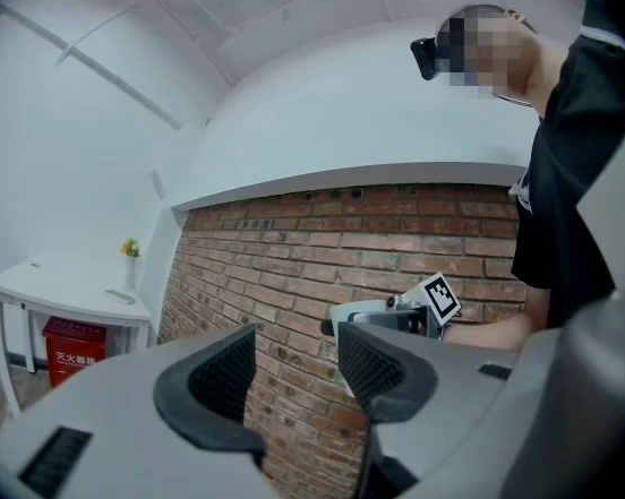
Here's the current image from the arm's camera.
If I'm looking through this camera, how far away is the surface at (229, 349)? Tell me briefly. Along the camera's viewing axis, the surface at (229, 349) is 6.4 cm out.
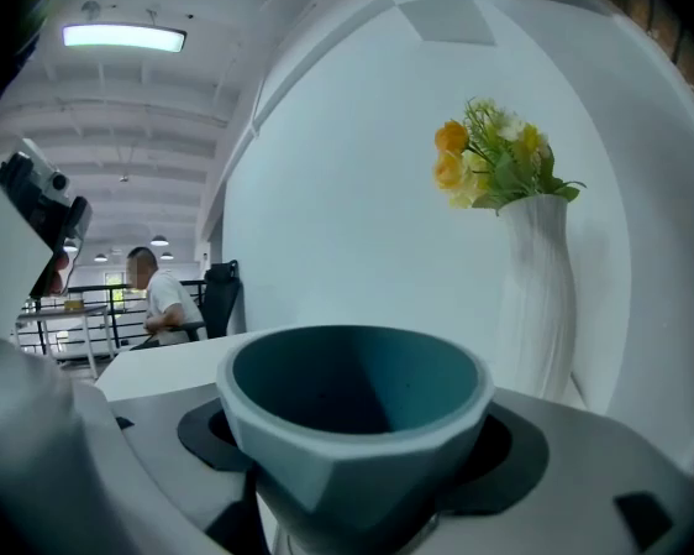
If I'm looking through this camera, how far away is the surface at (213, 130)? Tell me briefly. Along the camera's viewing axis, the surface at (213, 130) is 221.1 cm out.
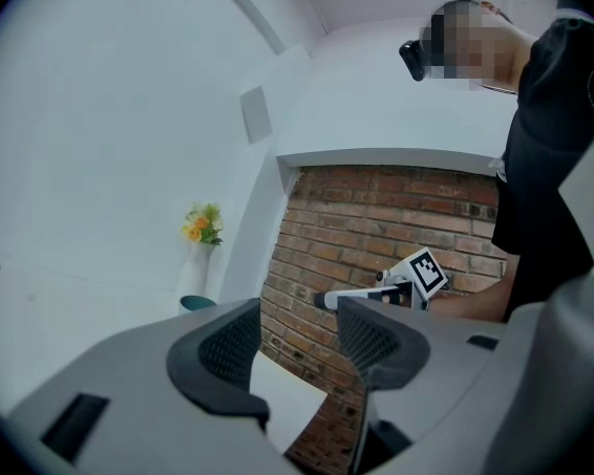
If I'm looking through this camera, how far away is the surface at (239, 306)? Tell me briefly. Along the camera's viewing axis, the surface at (239, 306) is 8.0 cm out.
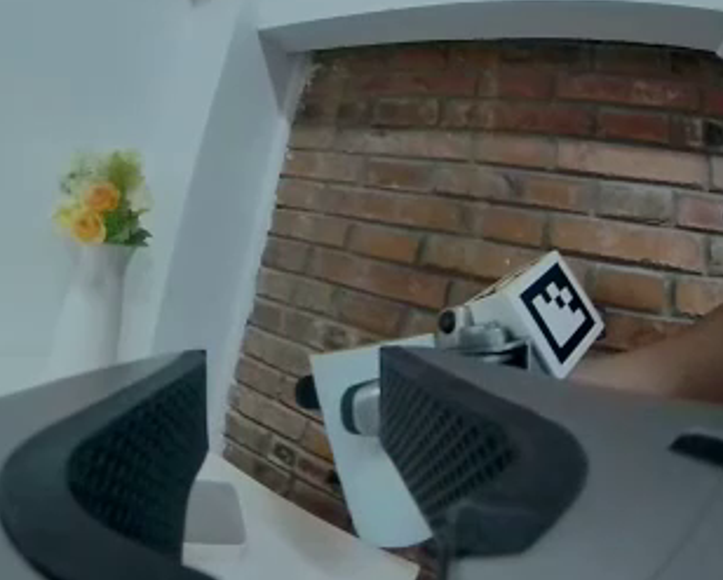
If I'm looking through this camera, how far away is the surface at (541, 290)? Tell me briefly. Along the camera's viewing axis, the surface at (541, 290) is 22.7 cm out.
